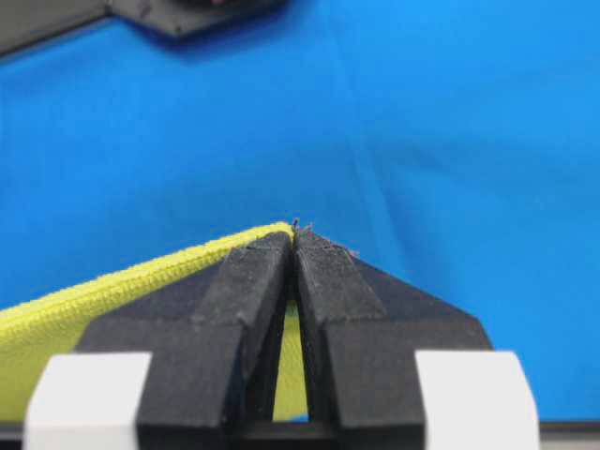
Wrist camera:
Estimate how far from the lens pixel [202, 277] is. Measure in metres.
Close to 0.111 metres.
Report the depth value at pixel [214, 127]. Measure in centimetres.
Close to 34.3 centimetres.
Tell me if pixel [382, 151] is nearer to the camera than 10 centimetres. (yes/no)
No
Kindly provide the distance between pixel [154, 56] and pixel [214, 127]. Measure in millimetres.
I'd say 73 millimetres.
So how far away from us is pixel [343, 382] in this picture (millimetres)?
Close to 78 millimetres.
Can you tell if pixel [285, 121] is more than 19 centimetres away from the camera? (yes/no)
Yes
